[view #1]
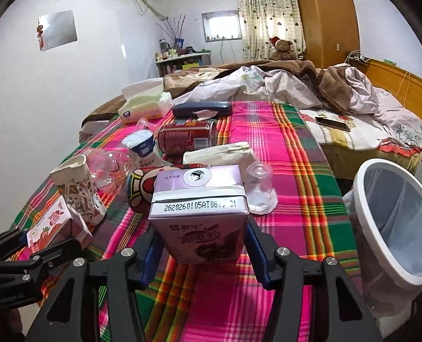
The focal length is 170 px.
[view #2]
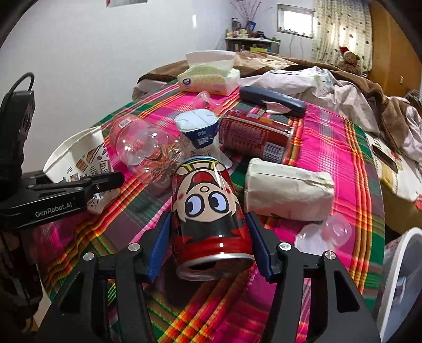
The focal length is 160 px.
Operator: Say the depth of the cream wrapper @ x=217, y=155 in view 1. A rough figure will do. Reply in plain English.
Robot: Estimated at 197mm.
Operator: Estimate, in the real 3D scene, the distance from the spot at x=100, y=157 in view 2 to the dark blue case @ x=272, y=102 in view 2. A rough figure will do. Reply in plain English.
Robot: Approximately 300mm.
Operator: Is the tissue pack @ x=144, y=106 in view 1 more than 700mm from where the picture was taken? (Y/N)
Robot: N
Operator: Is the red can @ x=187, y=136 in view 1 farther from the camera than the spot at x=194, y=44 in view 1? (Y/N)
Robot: N
